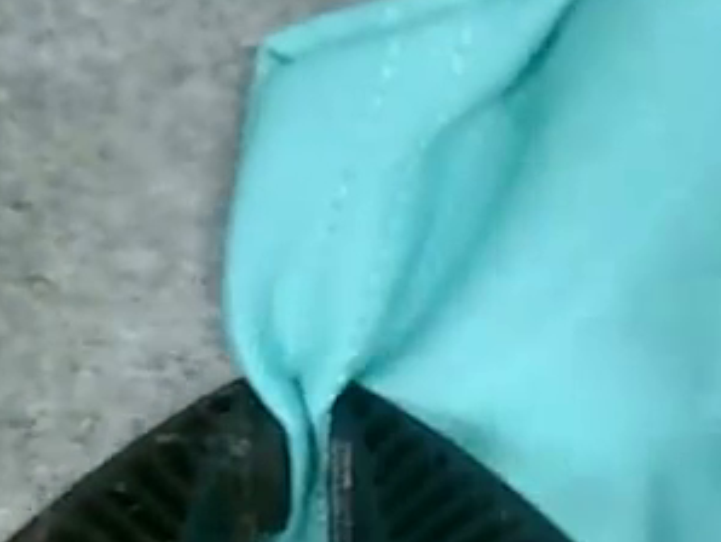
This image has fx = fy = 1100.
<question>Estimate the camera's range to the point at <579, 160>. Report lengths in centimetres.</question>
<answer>10.3</answer>
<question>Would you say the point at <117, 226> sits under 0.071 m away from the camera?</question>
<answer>no</answer>
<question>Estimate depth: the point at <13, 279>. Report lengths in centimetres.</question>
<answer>11.8</answer>
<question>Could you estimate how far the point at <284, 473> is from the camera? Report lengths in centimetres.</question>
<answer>12.1</answer>
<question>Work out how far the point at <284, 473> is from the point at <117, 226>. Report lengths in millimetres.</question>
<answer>32</answer>
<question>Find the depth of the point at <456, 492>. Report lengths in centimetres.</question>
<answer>10.7</answer>
